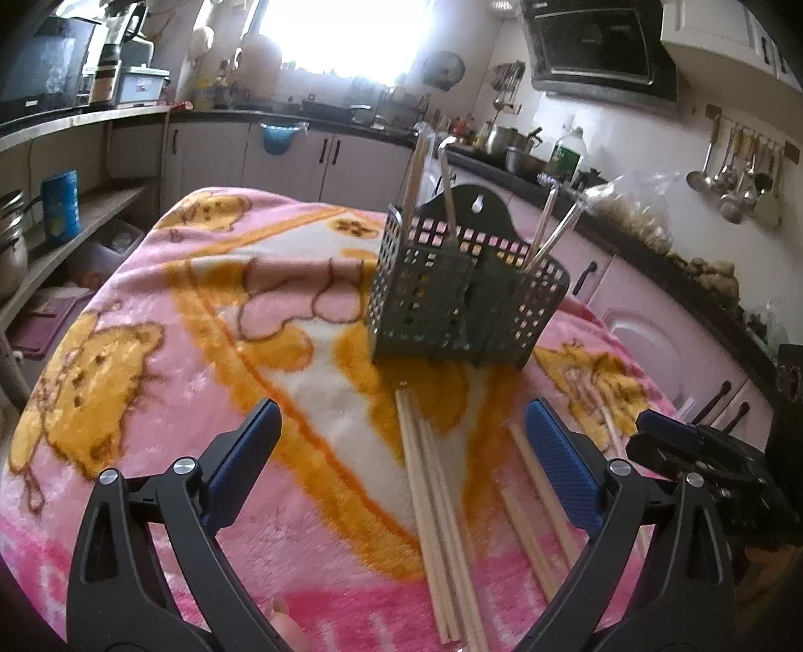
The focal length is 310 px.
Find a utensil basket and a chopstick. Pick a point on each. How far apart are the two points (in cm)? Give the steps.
Utensil basket: at (461, 297), depth: about 25.3 cm
Chopstick: at (528, 539), depth: about 16.0 cm
Difference in the image plane: about 17.4 cm
Depth difference = 25.3 - 16.0 = 9.3 cm
Total distance = sqrt(difference in the image plane^2 + depth difference^2) = sqrt(17.4^2 + 9.3^2) = 19.7 cm
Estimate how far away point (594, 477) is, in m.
0.061
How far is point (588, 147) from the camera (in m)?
1.064
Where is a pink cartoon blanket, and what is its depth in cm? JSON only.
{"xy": [238, 302], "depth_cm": 28.2}
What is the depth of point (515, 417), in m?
0.261
